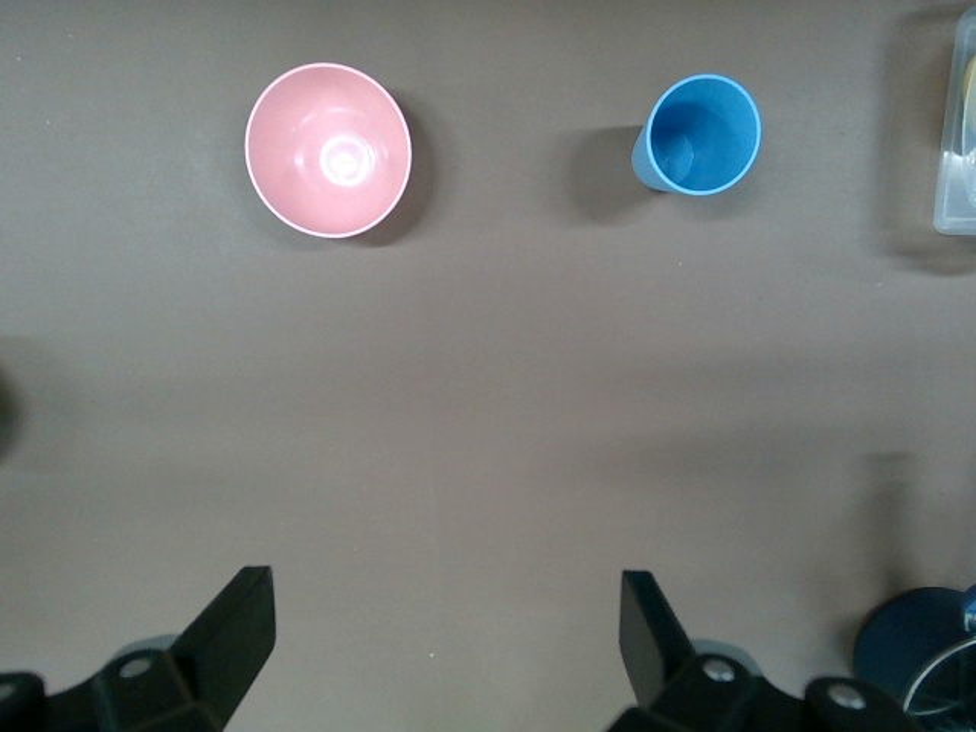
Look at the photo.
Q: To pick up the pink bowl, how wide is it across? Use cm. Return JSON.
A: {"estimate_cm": 13.4}
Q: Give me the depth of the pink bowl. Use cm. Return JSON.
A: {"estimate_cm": 51.2}
